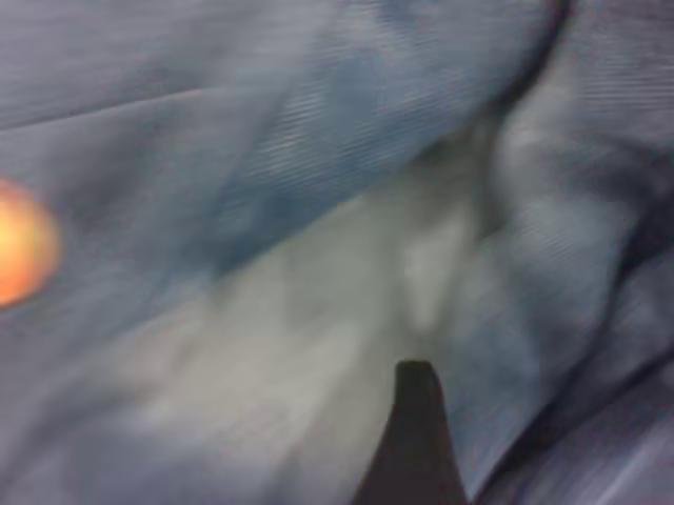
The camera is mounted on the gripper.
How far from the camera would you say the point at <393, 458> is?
Roughly 9.2 cm from the viewpoint.
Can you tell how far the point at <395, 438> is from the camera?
Looks like 9.8 cm.
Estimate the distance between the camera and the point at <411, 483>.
Approximately 8.5 cm.
